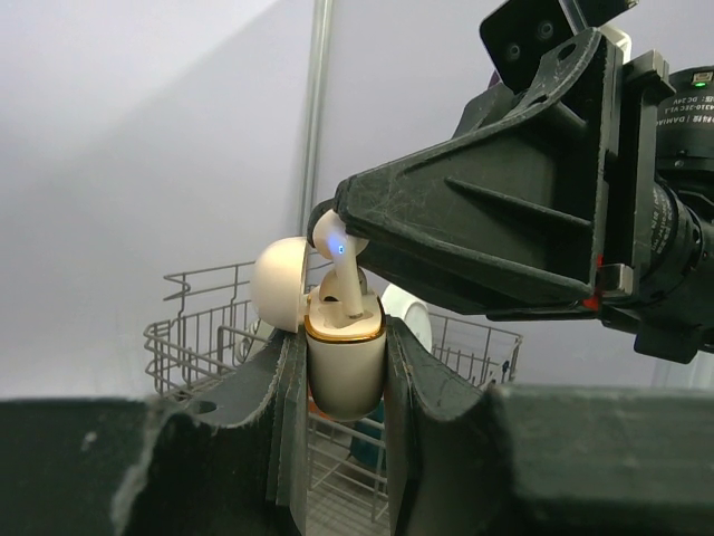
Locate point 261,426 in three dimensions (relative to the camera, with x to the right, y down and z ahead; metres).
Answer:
(-0.014, 0.023, 0.063)

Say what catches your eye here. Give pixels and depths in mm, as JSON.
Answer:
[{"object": "earbud", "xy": [336, 239], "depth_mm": 123}, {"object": "cream charging case", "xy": [347, 374], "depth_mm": 114}]

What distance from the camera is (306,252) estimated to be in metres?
0.113

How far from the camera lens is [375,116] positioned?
0.974 meters

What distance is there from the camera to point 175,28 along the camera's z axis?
2.362ft

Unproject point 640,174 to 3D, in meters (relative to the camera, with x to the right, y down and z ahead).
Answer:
(0.096, -0.032, 0.147)

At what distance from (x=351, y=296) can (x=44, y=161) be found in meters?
0.665

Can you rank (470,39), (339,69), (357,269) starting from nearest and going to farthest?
(357,269) < (470,39) < (339,69)

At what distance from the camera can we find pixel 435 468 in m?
0.053

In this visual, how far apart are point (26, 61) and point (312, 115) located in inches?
22.86

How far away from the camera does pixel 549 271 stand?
5.60 inches

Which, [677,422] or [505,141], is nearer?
[677,422]

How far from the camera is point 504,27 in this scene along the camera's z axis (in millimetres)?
204

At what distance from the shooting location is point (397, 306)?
75.5 centimetres

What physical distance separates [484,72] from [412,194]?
2.755ft

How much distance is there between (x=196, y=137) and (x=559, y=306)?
781 millimetres

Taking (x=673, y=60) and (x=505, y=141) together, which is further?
(x=673, y=60)

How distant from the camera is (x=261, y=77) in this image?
894mm
